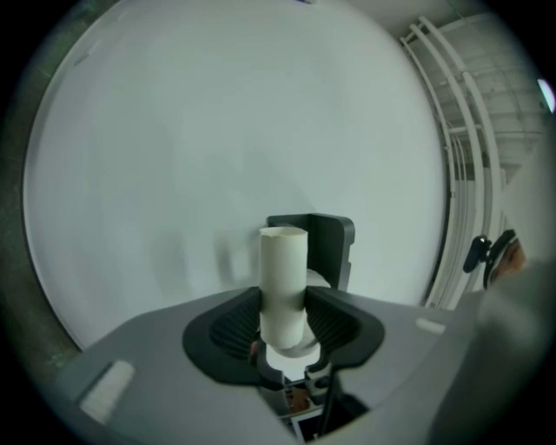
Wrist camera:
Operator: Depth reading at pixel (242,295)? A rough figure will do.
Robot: 3 inches.
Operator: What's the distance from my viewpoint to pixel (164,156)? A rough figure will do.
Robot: 6 inches.
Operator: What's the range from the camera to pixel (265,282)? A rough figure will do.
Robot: 4 inches.
